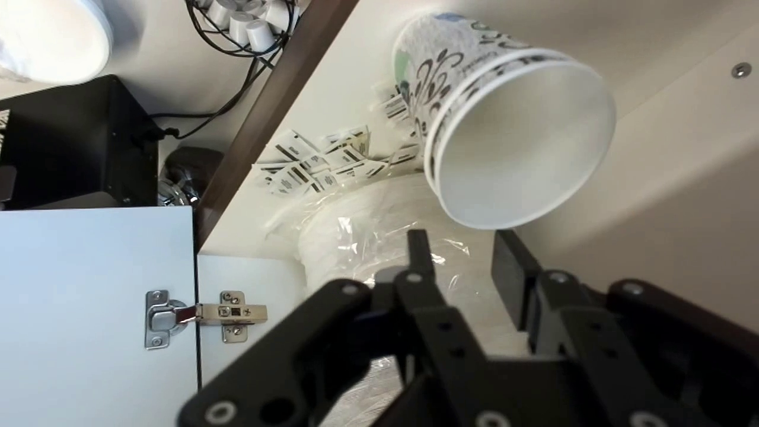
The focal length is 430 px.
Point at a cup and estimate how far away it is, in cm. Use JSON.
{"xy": [512, 110], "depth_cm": 21.7}
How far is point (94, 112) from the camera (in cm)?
95.0
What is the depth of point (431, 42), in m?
0.238
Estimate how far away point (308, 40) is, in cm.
29.9
